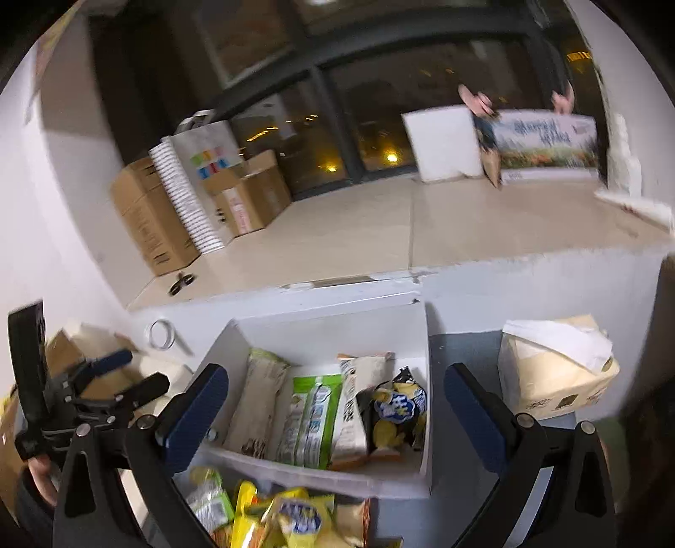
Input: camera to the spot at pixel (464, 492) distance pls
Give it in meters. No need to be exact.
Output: About 0.18 m
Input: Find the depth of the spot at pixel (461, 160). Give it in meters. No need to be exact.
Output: About 0.50 m
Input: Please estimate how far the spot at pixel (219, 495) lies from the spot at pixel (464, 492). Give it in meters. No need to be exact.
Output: About 0.27 m
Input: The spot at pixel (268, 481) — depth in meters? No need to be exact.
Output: About 0.26 m
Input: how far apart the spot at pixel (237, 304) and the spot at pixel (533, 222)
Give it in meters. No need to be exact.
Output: About 0.52 m
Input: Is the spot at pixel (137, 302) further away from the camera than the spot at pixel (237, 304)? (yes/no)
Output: Yes
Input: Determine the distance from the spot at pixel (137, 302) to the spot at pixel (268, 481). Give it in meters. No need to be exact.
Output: About 0.73 m
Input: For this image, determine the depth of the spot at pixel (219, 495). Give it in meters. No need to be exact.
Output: About 0.21 m
